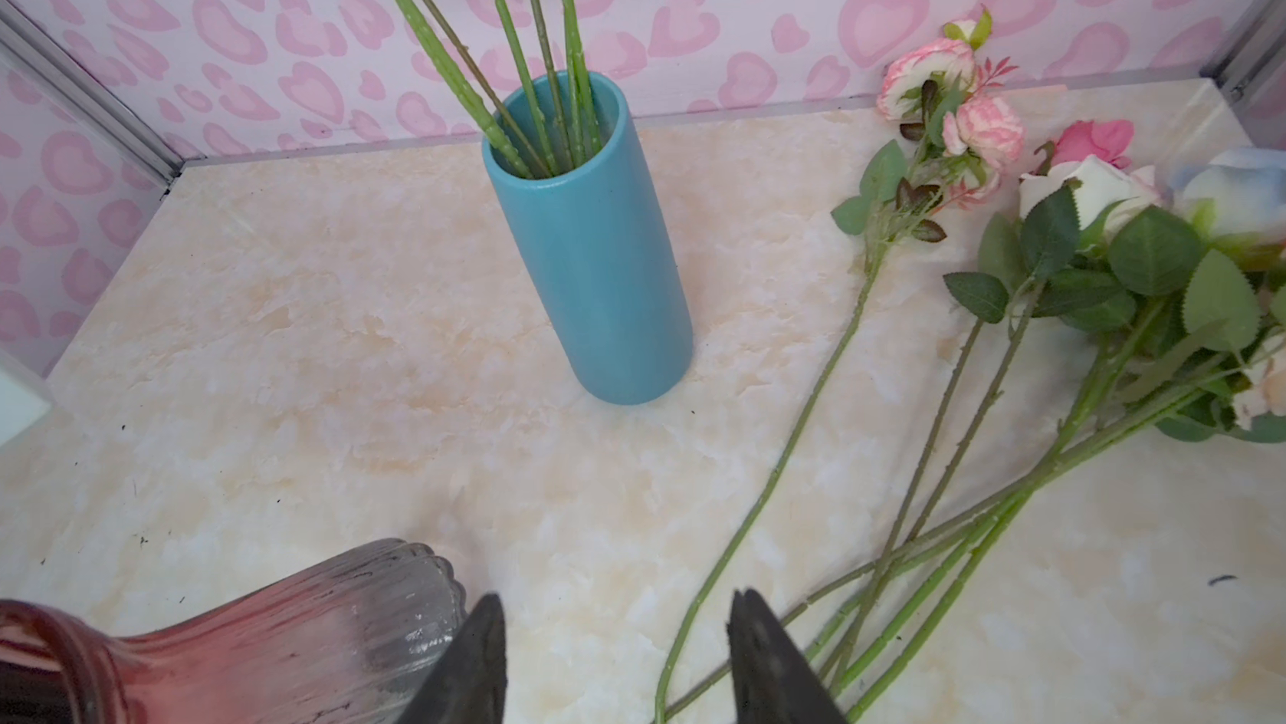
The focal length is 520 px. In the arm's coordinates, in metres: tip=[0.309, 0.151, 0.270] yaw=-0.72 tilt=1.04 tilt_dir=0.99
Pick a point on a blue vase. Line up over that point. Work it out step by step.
Blue vase: at (585, 221)
Where the gripper would land: (702, 652)
Gap right in the picture ≈ -0.025 m
Gap up in the picture ≈ 0.156 m
Picture right, in the arm's axes = (cos(yaw), sin(yaw)) = (cos(-0.72), sin(-0.72)) = (0.752, -0.659)
Picture up, in the arm's axes = (-sin(yaw), cos(yaw)) = (0.659, 0.752)
Move = gap right * picture right + gap up * picture up = -0.025 * (0.752, -0.659) + 0.156 * (0.659, 0.752) = (0.084, 0.134) m
Target = tip + move = (0.309, 0.151) + (0.084, 0.134) = (0.393, 0.285) m
Distance to move = sqrt(0.084^2 + 0.134^2) = 0.158 m
Lined up to begin with (within 0.02 m)? 0.158 >= 0.02, so no
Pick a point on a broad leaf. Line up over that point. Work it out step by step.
Broad leaf: at (1050, 227)
Where the gripper would land: (702, 652)
Gap right in the picture ≈ 0.251 m
Gap up in the picture ≈ 0.222 m
Picture right, in the arm's axes = (cos(yaw), sin(yaw)) = (cos(-0.72), sin(-0.72)) = (0.752, -0.659)
Picture up, in the arm's axes = (-sin(yaw), cos(yaw)) = (0.659, 0.752)
Move = gap right * picture right + gap up * picture up = 0.251 * (0.752, -0.659) + 0.222 * (0.659, 0.752) = (0.335, 0.002) m
Target = tip + move = (0.309, 0.151) + (0.335, 0.002) = (0.644, 0.153) m
Distance to move = sqrt(0.335^2 + 0.002^2) = 0.335 m
Lined up to begin with (within 0.02 m)? 0.335 >= 0.02, so no
